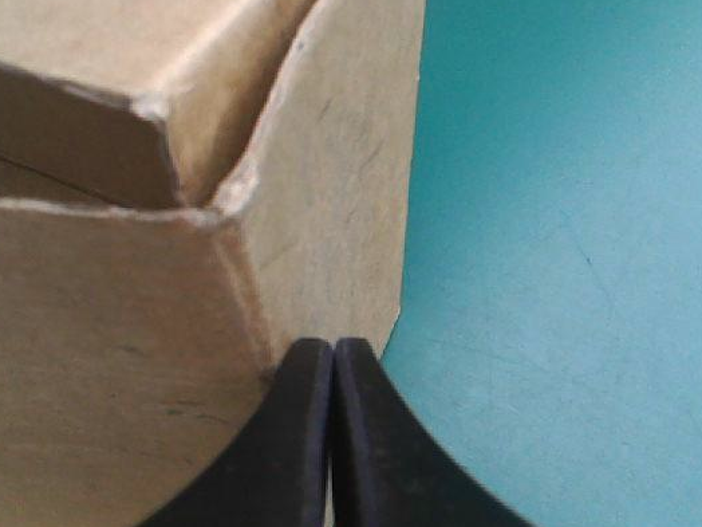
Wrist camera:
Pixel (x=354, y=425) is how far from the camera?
I'd say 91 mm.
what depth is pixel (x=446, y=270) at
About 282 mm from the camera.
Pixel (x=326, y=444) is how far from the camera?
I'd say 97 mm.
